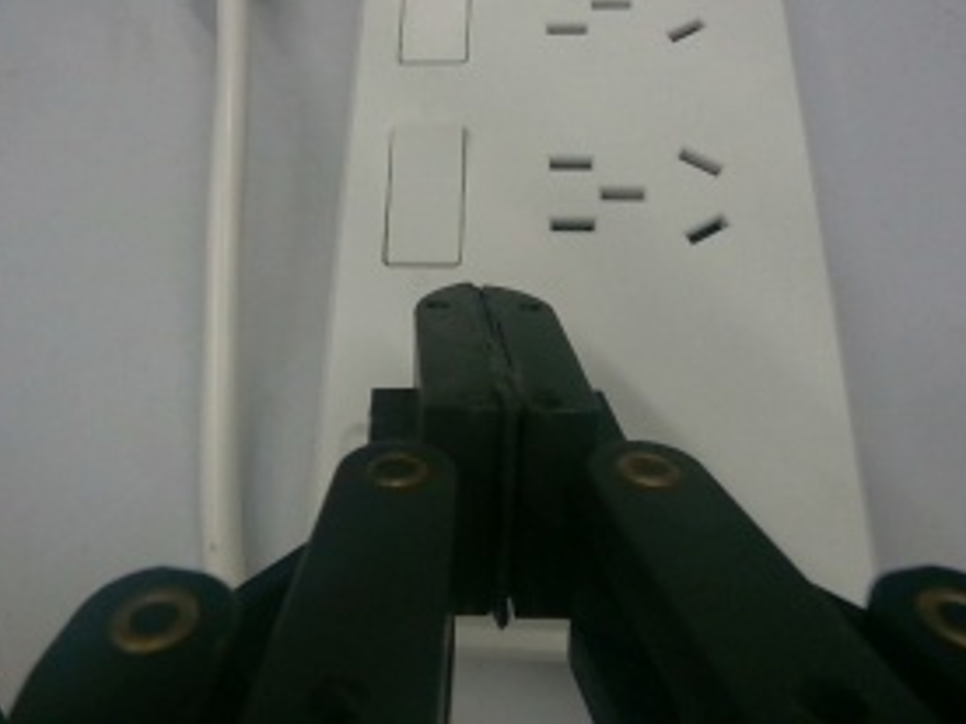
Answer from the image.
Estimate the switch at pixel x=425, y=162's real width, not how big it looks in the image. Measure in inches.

Around 0.5 in across.

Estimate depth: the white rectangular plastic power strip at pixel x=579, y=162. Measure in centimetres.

I'd say 13.8 cm.

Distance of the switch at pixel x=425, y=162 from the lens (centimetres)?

That's 14.1 cm.

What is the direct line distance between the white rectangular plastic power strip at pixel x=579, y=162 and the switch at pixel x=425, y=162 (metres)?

The distance is about 0.028 m.

